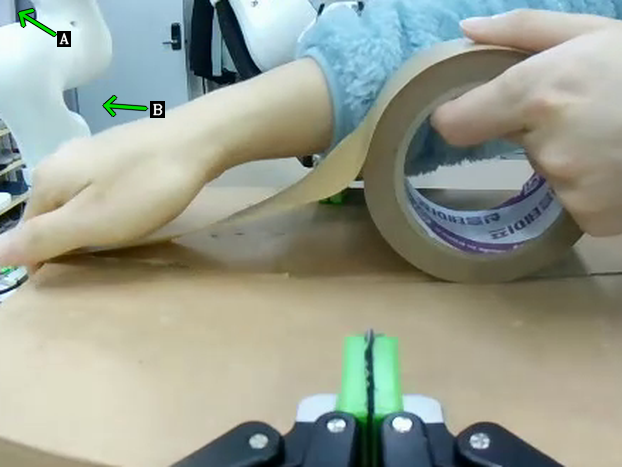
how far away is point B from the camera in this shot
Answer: About 357 centimeters
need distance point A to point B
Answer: About 100 centimeters
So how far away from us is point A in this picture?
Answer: About 313 centimeters
